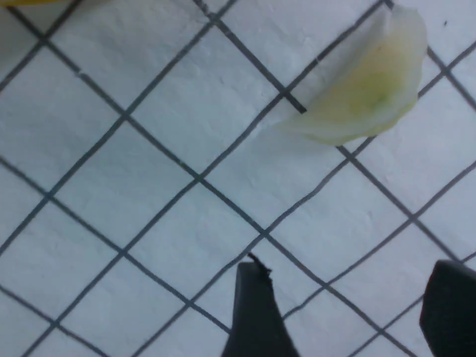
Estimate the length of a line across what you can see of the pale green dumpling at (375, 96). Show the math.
True size ≈ 3.0 cm
Edges: (347, 68), (398, 119)
Size in the image = √((398 - 347)² + (119 - 68)²) = 72 px
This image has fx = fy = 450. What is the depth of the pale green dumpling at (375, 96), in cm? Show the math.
Depth = focal length × true size / size in the image = 450 × 3.0 / 72 = 18.8 cm
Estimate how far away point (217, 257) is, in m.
0.197
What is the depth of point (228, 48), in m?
0.170
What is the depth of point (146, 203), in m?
0.187
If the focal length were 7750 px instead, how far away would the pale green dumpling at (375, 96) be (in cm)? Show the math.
Depth = focal length × true size / size in the image = 7750 × 3.0 / 72 = 322.9 cm
